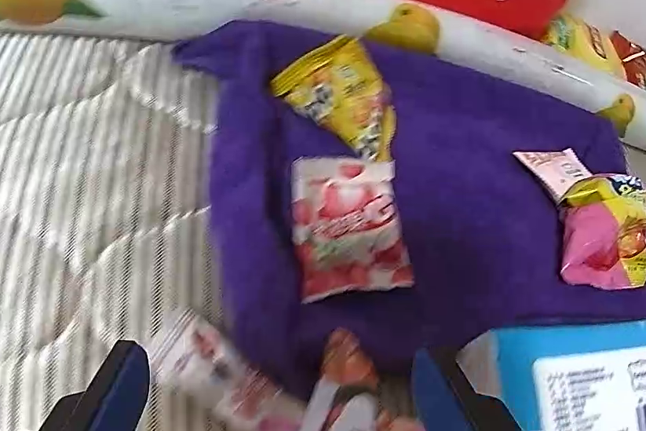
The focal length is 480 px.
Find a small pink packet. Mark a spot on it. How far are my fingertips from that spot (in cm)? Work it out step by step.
Where the fingertips would meet: at (280, 351), depth ≈ 13.1 cm
Small pink packet: at (348, 230), depth ≈ 24.3 cm
Forward = object depth − fingertip depth = 24.3 − 13.1 = 11.2 cm
Right of the fingertips ≈ 3.4 cm
Down from the fingertips ≈ -3.2 cm
Straight-line distance = √(forward² + right² + down²) = √(11.2² + 3.4² + (-3.2)²) = 12.1 cm
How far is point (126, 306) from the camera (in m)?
0.217
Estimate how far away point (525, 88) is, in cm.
34.5
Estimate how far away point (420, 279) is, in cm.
26.2
